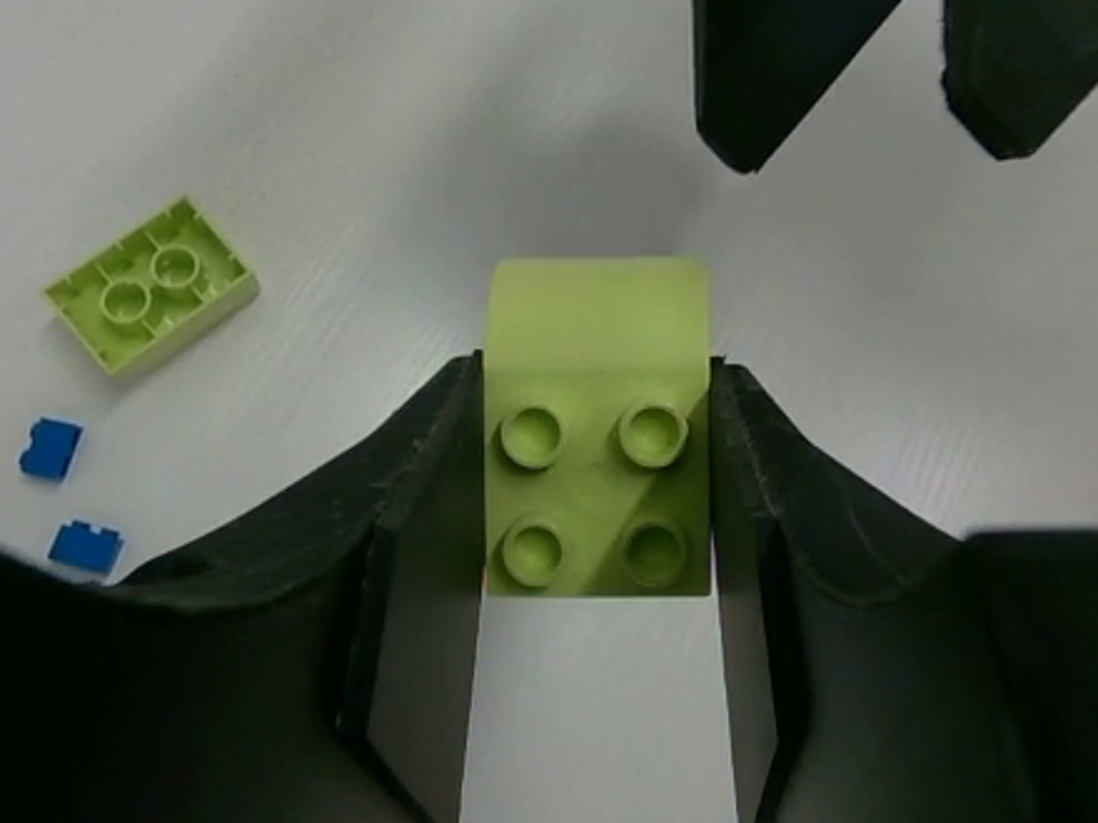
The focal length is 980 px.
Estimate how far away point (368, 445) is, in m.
0.11
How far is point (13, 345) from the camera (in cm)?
28.3
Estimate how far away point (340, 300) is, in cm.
31.0
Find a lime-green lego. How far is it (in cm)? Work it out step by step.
Location: (595, 360)
Endpoints: (597, 260), (597, 594)
Apparent size = 594 - 260 = 334 px
True size: about 4.7 cm
Distance from the camera = focal length * true size / apparent size = 980 * 4.7 / 334 = 13.8 cm
